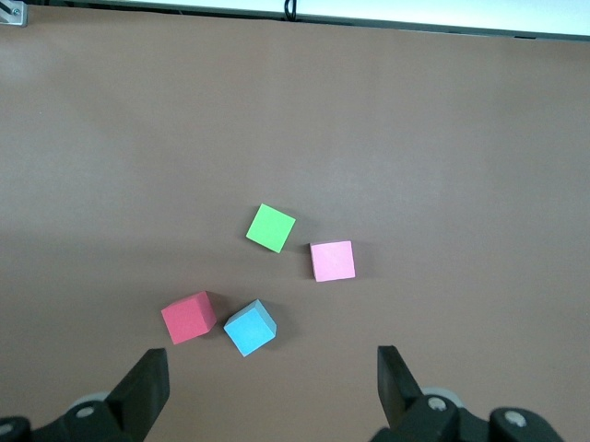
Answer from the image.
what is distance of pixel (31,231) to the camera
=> 62.5cm
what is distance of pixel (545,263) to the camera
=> 62.0cm
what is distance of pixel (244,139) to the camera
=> 62.2cm
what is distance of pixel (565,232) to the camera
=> 61.8cm
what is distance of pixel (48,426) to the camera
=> 10.5cm
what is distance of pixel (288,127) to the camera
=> 62.1cm
